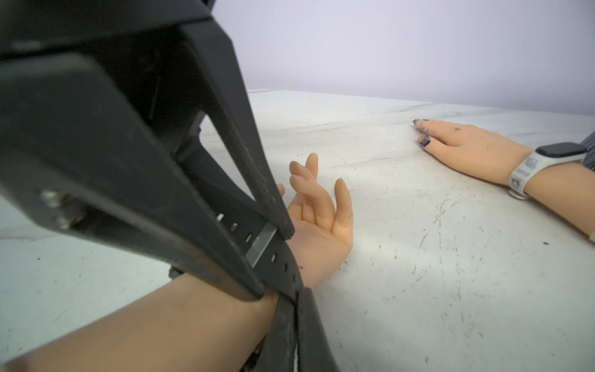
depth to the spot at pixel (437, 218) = 210 millimetres
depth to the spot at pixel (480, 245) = 186 millimetres
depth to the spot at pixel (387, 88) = 502 millimetres
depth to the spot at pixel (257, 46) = 557 millimetres
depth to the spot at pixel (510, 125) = 367 millimetres
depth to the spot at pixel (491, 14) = 381 millimetres
